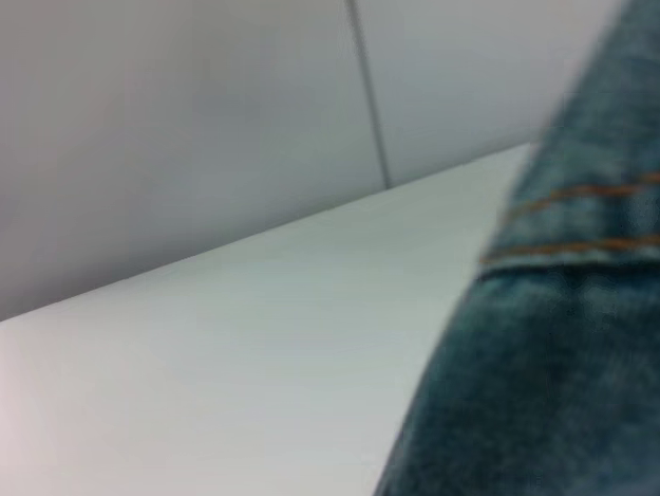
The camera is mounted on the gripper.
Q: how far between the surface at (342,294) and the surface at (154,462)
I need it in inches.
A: Roughly 6.8 in.
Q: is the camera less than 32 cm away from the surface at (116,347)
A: No.
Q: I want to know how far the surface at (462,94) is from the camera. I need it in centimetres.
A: Roughly 60.9 cm.
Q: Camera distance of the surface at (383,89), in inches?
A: Roughly 22.6 in.
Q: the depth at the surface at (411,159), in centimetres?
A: Roughly 61.6 cm.
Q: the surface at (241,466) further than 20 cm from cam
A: Yes.
